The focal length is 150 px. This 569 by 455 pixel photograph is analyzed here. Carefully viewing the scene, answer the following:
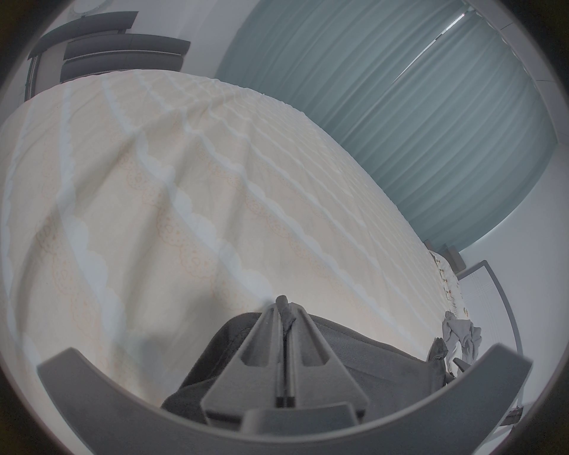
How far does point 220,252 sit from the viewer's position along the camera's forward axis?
0.102 meters

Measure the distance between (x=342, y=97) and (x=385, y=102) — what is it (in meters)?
0.345

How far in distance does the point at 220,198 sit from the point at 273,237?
0.058 metres

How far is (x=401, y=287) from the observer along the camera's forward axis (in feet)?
0.829

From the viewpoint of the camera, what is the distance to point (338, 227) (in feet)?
0.725

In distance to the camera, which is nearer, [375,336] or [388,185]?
[375,336]

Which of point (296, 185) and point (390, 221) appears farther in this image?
point (390, 221)

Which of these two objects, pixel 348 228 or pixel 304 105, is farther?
pixel 304 105

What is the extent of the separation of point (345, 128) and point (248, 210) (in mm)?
1362

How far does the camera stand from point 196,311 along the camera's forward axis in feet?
0.241

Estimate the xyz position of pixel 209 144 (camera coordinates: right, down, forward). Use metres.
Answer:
(-0.089, -0.100, 0.160)

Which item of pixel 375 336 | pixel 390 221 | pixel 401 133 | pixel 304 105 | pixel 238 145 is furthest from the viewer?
pixel 304 105

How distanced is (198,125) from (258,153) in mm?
94

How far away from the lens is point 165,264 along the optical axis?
77mm

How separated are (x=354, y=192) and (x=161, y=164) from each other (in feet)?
1.337

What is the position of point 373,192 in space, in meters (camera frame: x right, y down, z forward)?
(0.389, -0.157, 0.606)

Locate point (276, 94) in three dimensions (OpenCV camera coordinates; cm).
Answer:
(-6.4, -125.4, 115.9)

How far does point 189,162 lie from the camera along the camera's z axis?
0.417ft

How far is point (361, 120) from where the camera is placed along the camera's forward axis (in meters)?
0.998

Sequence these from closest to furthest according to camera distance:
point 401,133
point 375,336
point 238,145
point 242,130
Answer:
point 375,336 < point 238,145 < point 242,130 < point 401,133

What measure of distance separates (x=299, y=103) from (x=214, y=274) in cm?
155.1

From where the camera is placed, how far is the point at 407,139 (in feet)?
2.962

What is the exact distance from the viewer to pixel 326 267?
157mm
